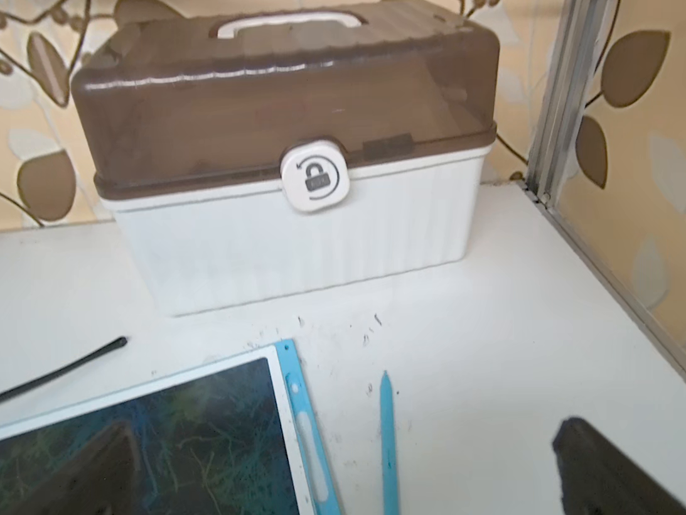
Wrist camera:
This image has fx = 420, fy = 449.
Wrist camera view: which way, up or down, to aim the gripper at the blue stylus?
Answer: down
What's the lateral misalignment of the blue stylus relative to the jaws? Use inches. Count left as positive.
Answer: -1.3
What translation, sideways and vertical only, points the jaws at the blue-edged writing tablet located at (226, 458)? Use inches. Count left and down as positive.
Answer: 3.0, 7.1
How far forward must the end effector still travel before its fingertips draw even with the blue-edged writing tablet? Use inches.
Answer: 4.8
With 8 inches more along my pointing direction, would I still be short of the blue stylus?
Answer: No.
